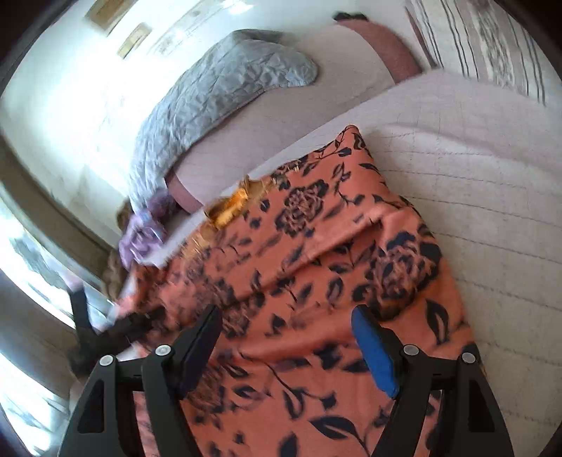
Given point (177, 177) and point (289, 138), return the one farther from the camera. Point (177, 177).
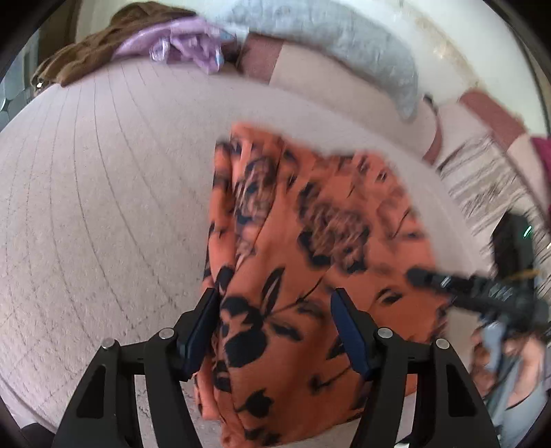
Given point (399, 158) and point (273, 68), return the one farther from the camera. Point (399, 158).
